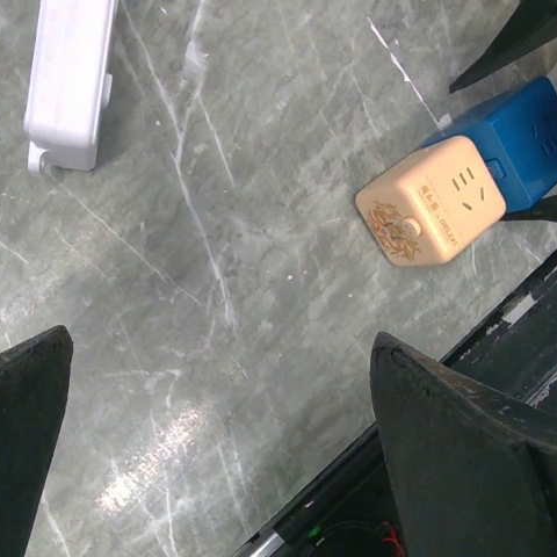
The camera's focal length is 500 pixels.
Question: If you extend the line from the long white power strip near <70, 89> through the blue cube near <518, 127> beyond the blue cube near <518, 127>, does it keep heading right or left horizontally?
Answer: right

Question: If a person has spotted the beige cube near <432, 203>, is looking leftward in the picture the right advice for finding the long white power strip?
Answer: yes

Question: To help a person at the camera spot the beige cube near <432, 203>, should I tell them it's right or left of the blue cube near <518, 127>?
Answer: left

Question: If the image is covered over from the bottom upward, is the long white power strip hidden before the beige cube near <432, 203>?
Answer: no

